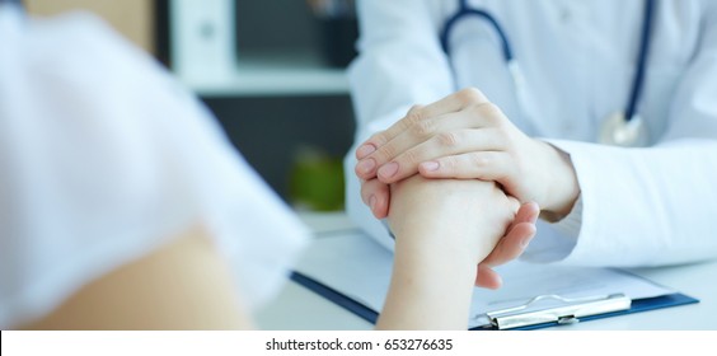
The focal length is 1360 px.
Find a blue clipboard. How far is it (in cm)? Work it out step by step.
Position in the image: (538, 326)
Edges: (294, 280), (690, 303)
Apparent size = sqrt((690 - 294)^2 + (303 - 280)^2) = 397 px
Real size: about 30.8 cm
Distance from the camera = focal length * real size / apparent size = 1360 * 30.8 / 397 = 105.5 cm
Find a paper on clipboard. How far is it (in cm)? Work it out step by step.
Position in the image: (518, 289)
Edges: (299, 263), (673, 291)
Apparent size = sqrt((673 - 299)^2 + (291 - 263)^2) = 375 px
Real size: about 30.7 cm
Distance from the camera = focal length * real size / apparent size = 1360 * 30.7 / 375 = 111.3 cm
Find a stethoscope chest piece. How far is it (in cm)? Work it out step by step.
Position in the image: (623, 131)
Edges: (600, 129), (647, 134)
Apparent size = sqrt((647 - 600)^2 + (134 - 129)^2) = 47 px
Real size: about 4.7 cm
Distance from the camera = focal length * real size / apparent size = 1360 * 4.7 / 47 = 136.0 cm
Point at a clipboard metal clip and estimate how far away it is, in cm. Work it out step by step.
Position in the image: (557, 312)
Edges: (490, 319), (631, 300)
Apparent size = sqrt((631 - 490)^2 + (319 - 300)^2) = 142 px
Real size: about 10.5 cm
Distance from the camera = focal length * real size / apparent size = 1360 * 10.5 / 142 = 100.6 cm
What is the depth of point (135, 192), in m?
0.66
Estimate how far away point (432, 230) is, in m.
0.98
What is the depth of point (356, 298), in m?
1.06
